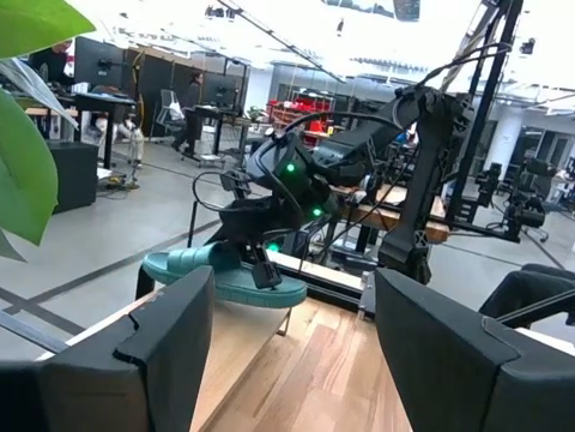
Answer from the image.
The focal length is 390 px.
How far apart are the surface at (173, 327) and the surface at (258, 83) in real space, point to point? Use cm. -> Approximately 567.5 cm.
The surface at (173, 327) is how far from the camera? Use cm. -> Approximately 7.0 cm.
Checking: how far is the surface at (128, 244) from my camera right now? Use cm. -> Approximately 309.7 cm.
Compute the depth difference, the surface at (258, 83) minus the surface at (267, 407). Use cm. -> Approximately 492.1 cm.
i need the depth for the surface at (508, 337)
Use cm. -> Approximately 6.9 cm.
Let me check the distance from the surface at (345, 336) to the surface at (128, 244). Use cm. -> Approximately 277.8 cm.
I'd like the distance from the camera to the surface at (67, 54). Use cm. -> Approximately 379.6 cm.
